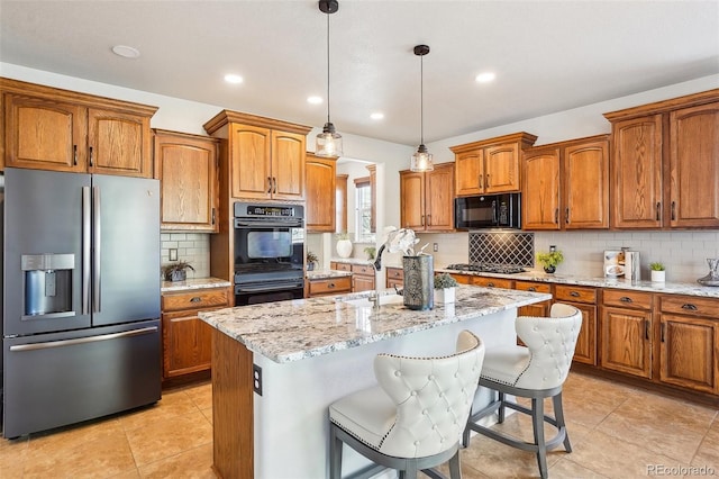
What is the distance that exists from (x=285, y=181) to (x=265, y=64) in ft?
3.96

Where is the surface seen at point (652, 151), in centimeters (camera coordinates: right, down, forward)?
(261, -79, 348)

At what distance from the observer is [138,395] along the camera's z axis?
3.02m

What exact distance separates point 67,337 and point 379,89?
3214 mm

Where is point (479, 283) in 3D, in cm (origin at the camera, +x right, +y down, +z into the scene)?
(141, 52, 459)

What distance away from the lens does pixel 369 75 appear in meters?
3.37

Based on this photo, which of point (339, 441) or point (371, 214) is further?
point (371, 214)

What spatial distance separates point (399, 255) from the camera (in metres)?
5.96

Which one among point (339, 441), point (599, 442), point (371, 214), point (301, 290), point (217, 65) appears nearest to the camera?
point (339, 441)

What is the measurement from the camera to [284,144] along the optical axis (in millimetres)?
4020

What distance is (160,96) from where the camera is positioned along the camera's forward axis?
3.82m

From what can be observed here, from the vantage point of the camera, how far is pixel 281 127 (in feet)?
13.0

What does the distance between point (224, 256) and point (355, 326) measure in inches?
95.4

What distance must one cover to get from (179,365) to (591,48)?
4197mm

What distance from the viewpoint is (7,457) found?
7.91 ft

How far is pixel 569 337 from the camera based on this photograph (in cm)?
210

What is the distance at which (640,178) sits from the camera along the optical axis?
3555 mm

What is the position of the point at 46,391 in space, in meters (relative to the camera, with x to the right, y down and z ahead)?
(-2.13, 1.04, 2.66)

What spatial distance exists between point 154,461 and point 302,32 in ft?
9.56

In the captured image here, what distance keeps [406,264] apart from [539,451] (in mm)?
1262

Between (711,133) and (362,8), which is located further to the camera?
(711,133)

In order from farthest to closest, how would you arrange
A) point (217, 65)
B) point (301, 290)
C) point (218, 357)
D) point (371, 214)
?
point (371, 214) > point (301, 290) > point (217, 65) > point (218, 357)

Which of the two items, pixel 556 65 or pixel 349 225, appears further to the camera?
pixel 349 225
